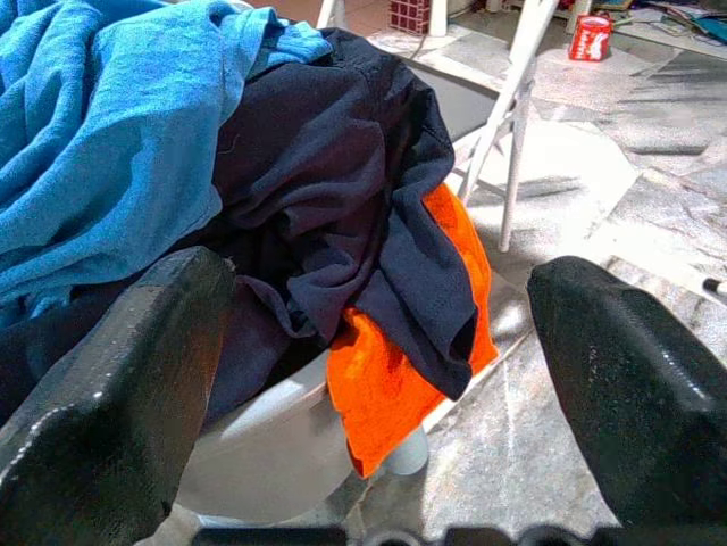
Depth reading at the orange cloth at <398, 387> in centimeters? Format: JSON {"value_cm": 24.1}
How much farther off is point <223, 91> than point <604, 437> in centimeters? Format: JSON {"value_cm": 12.2}
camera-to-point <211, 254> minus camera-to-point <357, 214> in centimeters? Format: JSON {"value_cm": -14.2}
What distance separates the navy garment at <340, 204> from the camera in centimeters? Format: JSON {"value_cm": 22.9}
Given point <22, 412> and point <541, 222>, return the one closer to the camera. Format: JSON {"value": "point <22, 412>"}
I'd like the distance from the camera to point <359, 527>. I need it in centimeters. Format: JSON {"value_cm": 69.9}
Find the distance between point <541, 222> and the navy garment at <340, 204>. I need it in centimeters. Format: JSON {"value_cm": 100.1}
